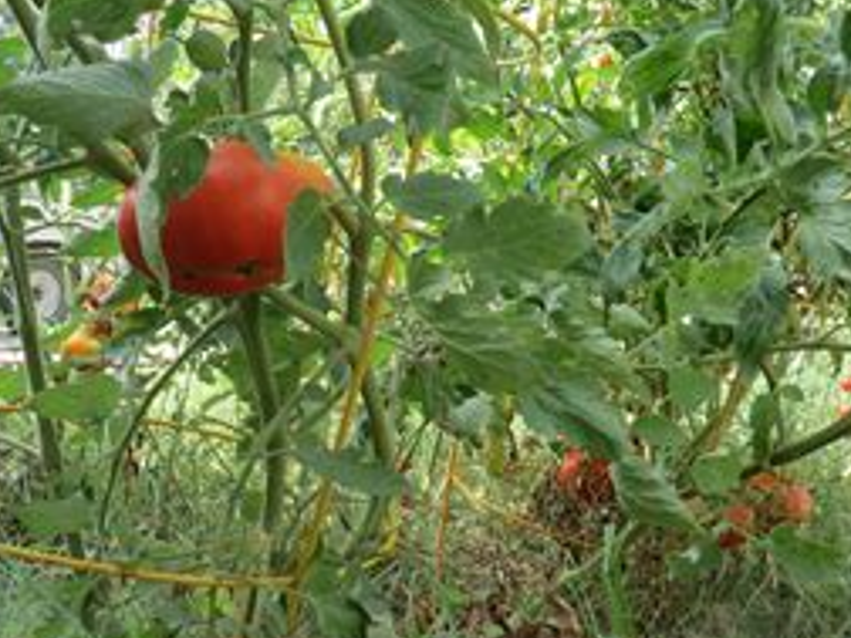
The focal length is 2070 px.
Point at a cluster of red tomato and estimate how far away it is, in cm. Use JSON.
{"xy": [764, 508], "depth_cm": 168.5}
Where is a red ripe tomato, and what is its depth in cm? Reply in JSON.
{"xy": [224, 224], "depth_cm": 90.6}
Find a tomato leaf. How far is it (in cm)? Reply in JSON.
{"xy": [761, 52], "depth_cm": 107.5}
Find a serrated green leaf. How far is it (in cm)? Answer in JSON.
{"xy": [82, 99], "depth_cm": 82.0}
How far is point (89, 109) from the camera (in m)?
0.82
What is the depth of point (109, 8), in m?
0.86
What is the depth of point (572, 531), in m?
1.89
